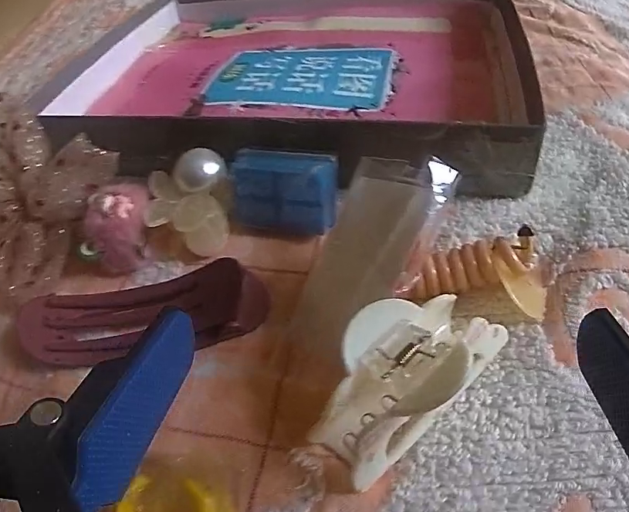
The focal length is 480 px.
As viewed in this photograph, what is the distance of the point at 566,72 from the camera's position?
26.7cm

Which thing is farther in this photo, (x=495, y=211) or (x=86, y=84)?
(x=86, y=84)

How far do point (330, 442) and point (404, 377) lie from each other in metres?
0.03

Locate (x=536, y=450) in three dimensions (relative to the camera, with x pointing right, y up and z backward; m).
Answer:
(0.070, -0.067, -0.136)

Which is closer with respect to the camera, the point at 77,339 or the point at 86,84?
the point at 77,339

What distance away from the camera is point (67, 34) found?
1.490 ft

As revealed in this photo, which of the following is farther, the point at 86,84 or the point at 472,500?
the point at 86,84

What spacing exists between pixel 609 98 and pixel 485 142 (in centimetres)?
13.3

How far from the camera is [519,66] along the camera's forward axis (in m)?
0.24

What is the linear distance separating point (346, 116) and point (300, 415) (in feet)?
0.56

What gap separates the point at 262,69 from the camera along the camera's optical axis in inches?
11.99

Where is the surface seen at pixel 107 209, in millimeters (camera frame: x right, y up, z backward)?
(-89, 17, -190)

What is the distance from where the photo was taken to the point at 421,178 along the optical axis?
0.17 m

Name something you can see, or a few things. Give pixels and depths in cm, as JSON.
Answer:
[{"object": "shallow dark tray", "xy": [533, 119], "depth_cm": 19.4}]

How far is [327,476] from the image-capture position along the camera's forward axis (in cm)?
14.5

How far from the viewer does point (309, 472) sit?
146 millimetres

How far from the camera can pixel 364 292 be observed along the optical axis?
156 mm

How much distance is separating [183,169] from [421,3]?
0.26 metres
